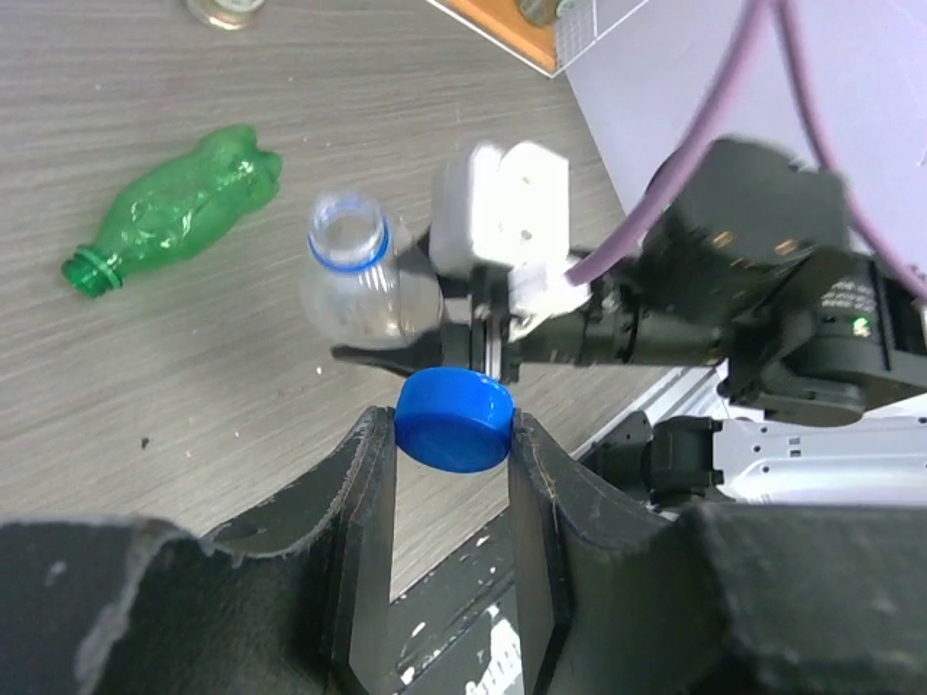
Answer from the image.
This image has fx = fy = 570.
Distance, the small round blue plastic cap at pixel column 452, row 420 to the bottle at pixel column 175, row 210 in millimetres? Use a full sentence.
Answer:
Going straight from the small round blue plastic cap at pixel column 452, row 420 to the bottle at pixel column 175, row 210 covers 315 mm.
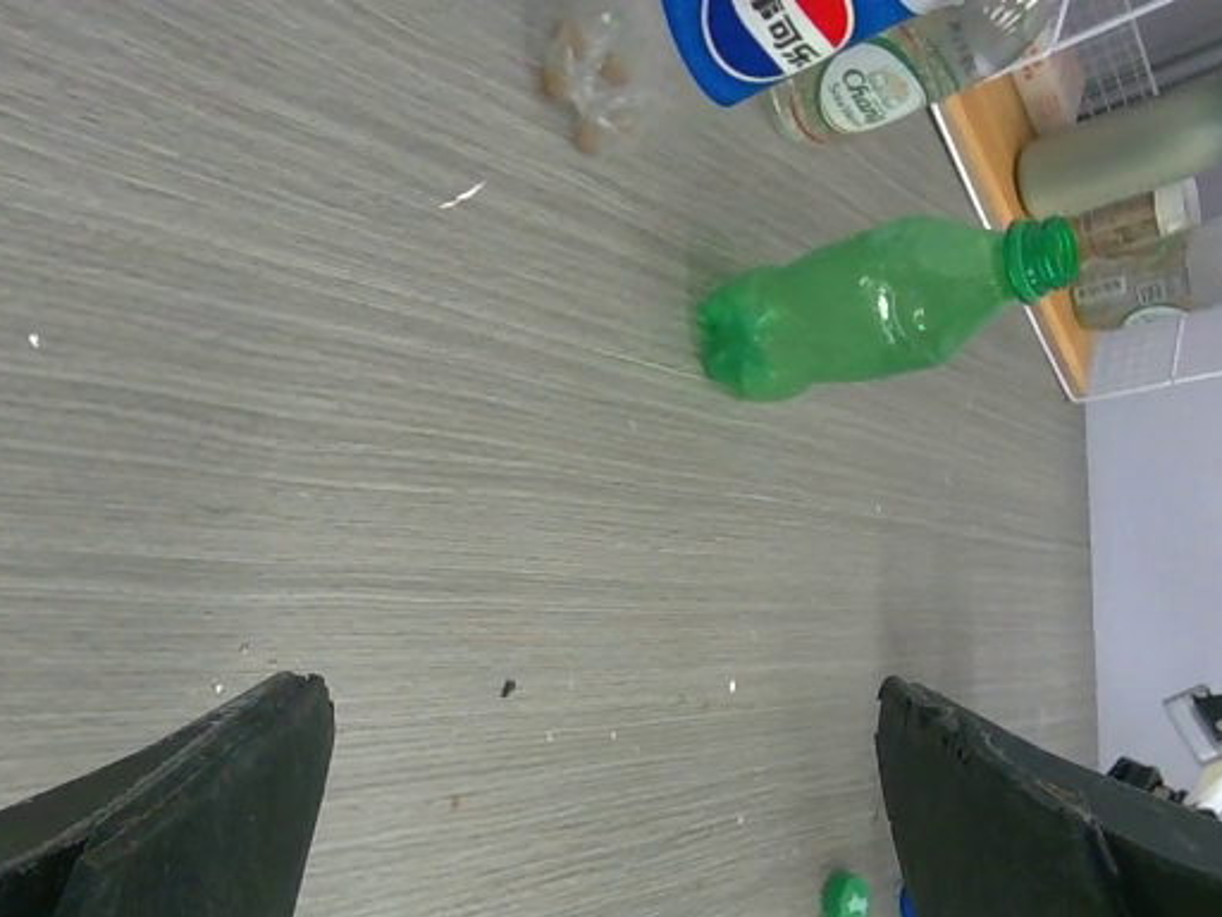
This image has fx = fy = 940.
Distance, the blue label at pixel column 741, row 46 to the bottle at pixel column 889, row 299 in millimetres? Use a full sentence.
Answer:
Going straight from the blue label at pixel column 741, row 46 to the bottle at pixel column 889, row 299 covers 108 mm.
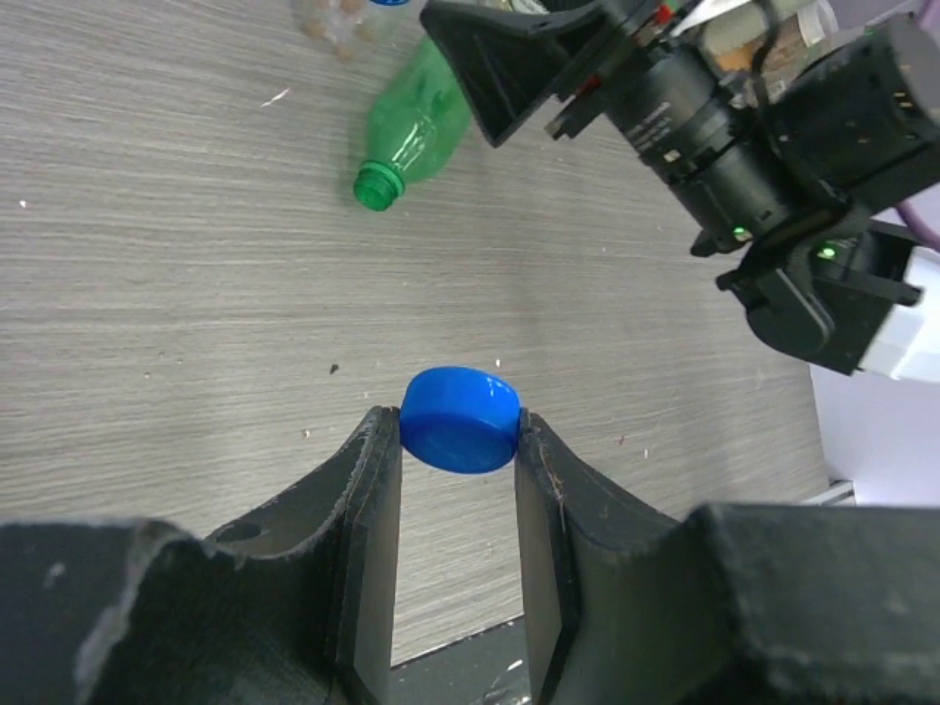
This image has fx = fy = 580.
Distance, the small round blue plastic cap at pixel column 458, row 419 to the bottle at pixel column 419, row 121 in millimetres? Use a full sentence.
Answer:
Going straight from the small round blue plastic cap at pixel column 458, row 419 to the bottle at pixel column 419, row 121 covers 299 mm.
